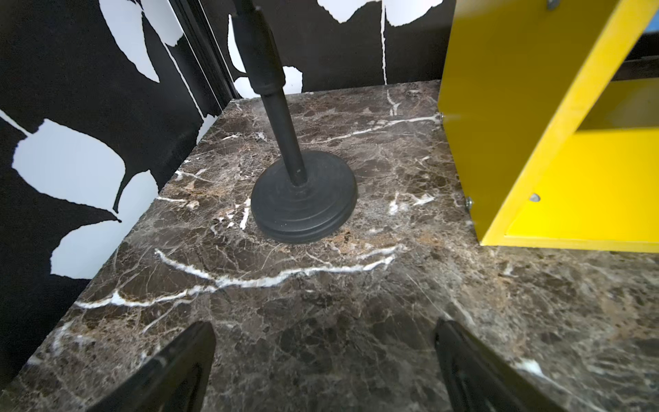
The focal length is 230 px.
Q: How big is the gap between the gripper tips and the black round-based stand at (305,191)? Round it.
A: The fingertips are 14 cm from the black round-based stand at (305,191).
